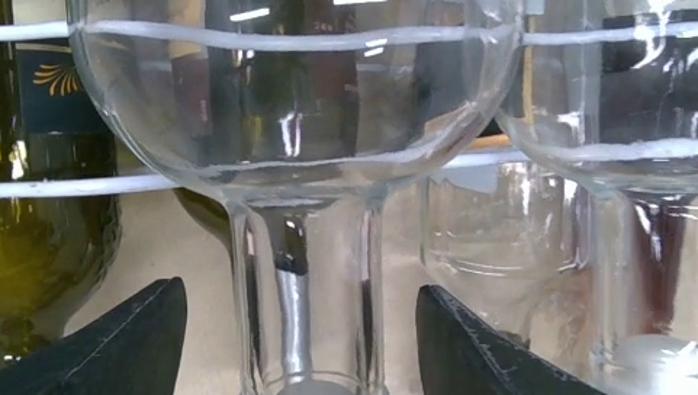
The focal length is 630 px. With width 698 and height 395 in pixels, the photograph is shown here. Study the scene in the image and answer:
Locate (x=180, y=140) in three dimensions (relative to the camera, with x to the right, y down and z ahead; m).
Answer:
(-0.030, -0.010, 0.112)

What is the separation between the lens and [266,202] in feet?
0.395

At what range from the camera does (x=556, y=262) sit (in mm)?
237

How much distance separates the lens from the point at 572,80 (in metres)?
0.139

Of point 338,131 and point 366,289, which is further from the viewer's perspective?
point 366,289

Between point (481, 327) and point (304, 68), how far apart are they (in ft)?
0.176

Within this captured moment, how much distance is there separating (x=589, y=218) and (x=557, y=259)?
19mm

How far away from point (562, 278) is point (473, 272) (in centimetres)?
3.3

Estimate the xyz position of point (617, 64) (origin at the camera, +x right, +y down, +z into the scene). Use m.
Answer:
(0.057, -0.028, 0.133)

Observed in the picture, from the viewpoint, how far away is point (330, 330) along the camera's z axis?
0.129m

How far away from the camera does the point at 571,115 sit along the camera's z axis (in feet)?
0.471

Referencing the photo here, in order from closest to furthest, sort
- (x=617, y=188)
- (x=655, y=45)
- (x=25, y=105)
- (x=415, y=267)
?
(x=655, y=45) → (x=617, y=188) → (x=25, y=105) → (x=415, y=267)

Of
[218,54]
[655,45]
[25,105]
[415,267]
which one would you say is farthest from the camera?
[415,267]

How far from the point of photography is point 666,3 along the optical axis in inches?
5.01

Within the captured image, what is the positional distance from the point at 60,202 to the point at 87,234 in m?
0.016

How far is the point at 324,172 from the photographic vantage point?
4.46 inches

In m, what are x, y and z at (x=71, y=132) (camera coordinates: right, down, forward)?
(-0.089, -0.021, 0.197)

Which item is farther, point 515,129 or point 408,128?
point 515,129

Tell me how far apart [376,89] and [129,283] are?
204 mm

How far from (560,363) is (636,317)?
18.9 cm

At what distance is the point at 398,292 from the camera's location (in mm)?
305

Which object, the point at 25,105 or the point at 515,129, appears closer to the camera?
the point at 515,129

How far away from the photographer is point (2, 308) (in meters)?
0.200
